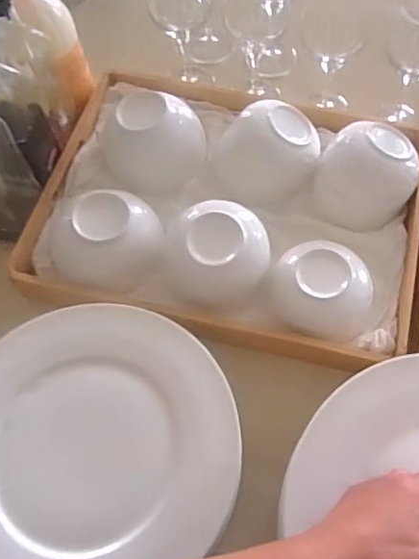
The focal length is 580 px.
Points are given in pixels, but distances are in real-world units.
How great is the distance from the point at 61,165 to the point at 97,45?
1.001 feet

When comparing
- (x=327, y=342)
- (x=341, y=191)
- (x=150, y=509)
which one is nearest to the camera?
(x=150, y=509)

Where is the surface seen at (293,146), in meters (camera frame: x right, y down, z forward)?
(0.093, -0.147, 0.619)

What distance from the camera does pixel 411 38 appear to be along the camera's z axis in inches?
23.06

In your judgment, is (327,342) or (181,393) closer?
(181,393)

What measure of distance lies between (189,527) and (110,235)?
11.23 inches

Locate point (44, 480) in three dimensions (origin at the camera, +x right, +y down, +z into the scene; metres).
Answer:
(-0.132, 0.162, 0.496)

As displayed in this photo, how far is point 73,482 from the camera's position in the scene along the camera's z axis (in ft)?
1.613

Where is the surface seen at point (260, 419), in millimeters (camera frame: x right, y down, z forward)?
(51, 132, 561)

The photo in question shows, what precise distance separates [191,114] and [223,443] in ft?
1.208

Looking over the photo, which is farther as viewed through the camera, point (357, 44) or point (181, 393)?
point (357, 44)

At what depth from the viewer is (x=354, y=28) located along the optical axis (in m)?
0.607

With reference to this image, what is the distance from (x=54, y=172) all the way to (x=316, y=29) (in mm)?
336

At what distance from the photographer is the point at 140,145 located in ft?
2.091

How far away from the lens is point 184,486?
1.591 feet

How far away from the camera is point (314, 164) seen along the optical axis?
619mm

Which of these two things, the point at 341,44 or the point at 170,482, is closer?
the point at 170,482

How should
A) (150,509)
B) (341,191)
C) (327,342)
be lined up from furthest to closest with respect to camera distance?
(341,191) → (327,342) → (150,509)

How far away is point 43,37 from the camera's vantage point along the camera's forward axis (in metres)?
0.585

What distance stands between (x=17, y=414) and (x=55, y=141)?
30.3 cm

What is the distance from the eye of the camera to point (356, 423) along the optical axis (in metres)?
0.464

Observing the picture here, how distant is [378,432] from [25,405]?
0.300m

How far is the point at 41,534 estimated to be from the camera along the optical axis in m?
0.478
